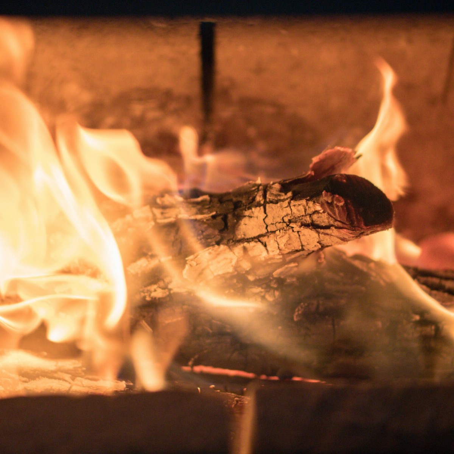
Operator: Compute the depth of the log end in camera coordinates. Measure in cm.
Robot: 40.5 cm
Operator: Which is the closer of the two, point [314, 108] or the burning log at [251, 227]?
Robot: The burning log at [251, 227]
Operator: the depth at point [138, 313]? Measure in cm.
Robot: 47.8 cm
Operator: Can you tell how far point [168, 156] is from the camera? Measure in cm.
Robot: 63.0 cm
